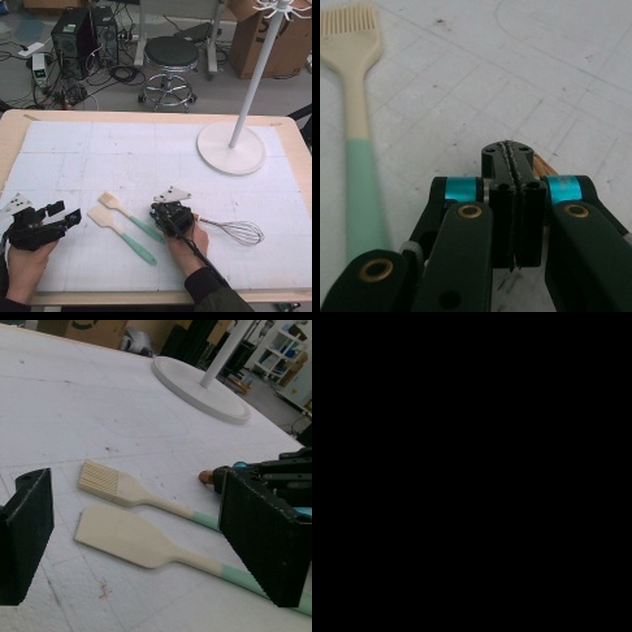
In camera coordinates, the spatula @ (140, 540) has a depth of 195 millimeters.
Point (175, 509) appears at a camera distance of 235 millimeters.
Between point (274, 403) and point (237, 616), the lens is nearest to point (237, 616).
